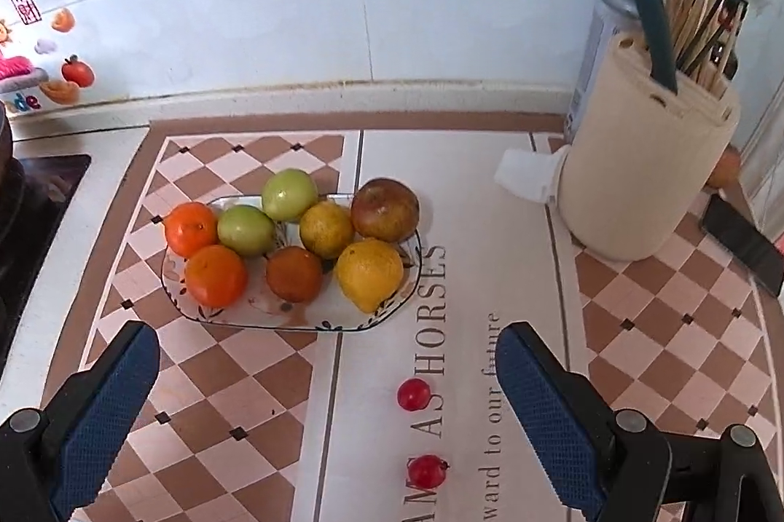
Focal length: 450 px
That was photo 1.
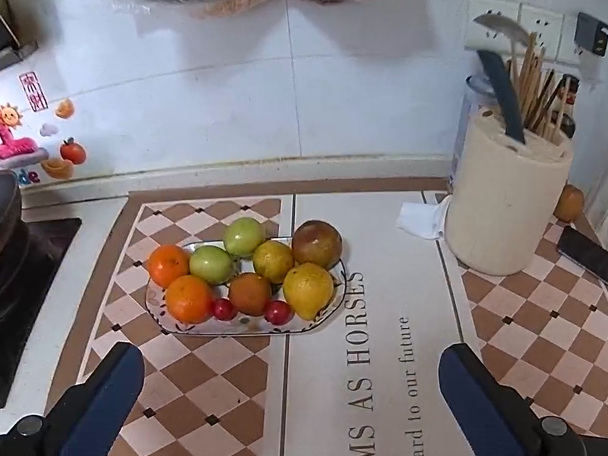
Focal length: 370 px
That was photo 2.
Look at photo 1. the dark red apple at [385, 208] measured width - 6.5cm
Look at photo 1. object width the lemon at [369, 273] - 6.3cm
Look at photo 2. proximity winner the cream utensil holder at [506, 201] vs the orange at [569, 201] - The cream utensil holder
